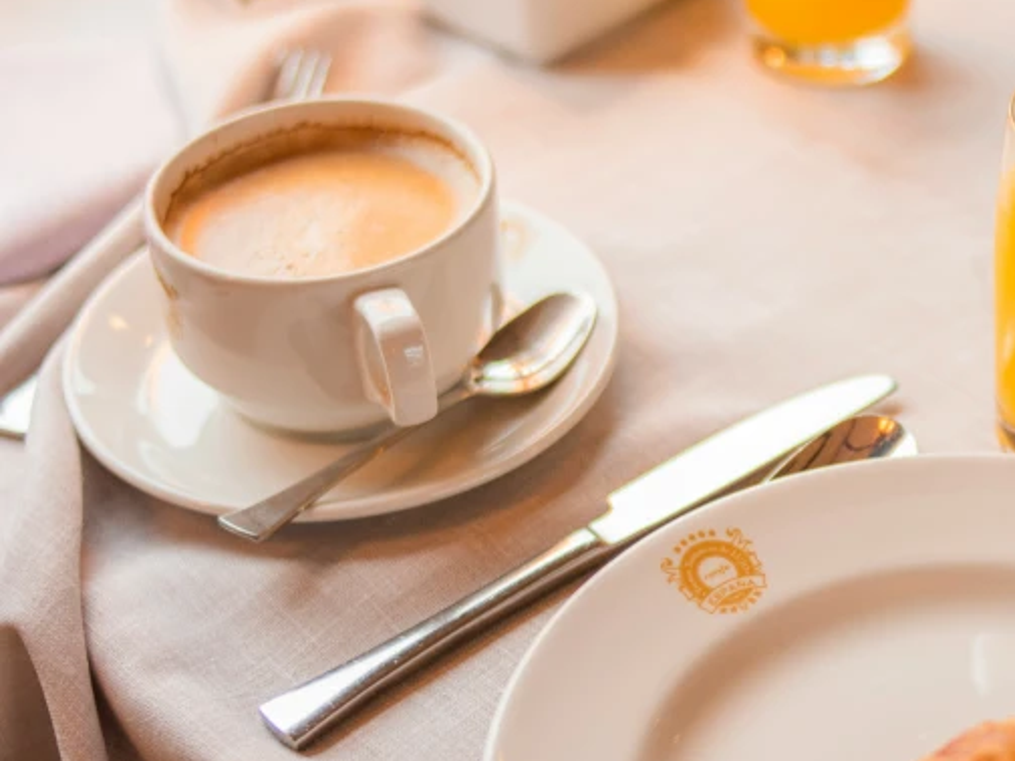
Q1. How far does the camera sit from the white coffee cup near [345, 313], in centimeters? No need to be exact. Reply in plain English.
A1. Relative to the camera, the white coffee cup near [345, 313] sits at a depth of 57 centimeters.

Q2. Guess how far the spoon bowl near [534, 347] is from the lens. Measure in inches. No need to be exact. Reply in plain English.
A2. The camera sees the spoon bowl near [534, 347] at a depth of 24 inches.

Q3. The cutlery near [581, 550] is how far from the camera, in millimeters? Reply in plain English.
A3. Seen from the camera, the cutlery near [581, 550] lies at a depth of 565 millimeters.

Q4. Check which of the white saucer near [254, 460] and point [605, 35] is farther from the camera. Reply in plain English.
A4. Of the white saucer near [254, 460] and point [605, 35], the one with the larger depth is point [605, 35].

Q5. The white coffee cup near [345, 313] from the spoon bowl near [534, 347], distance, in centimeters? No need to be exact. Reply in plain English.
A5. Between the white coffee cup near [345, 313] and the spoon bowl near [534, 347], the distance is 7 centimeters.

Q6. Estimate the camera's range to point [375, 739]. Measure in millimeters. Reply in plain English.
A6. From where the picture was taken, point [375, 739] is about 529 millimeters away.

